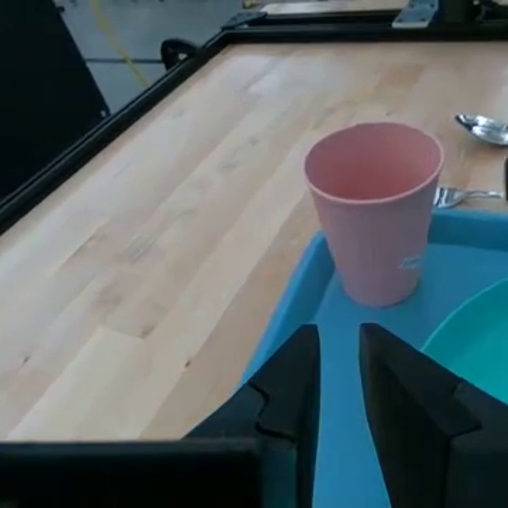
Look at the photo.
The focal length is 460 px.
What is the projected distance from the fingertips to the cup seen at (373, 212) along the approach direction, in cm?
The cup seen at (373, 212) is 14.2 cm ahead.
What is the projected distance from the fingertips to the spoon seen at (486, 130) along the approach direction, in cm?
The spoon seen at (486, 130) is 34.3 cm ahead.
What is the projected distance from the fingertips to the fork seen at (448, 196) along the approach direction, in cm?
The fork seen at (448, 196) is 28.4 cm ahead.
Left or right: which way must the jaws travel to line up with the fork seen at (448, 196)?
Confirmed: right.
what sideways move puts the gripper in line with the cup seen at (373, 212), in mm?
Maybe 33 mm right.
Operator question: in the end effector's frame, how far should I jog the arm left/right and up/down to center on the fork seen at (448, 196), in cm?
It's 12.1 cm right and 2.7 cm down in the gripper's frame.
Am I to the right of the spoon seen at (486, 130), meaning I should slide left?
no
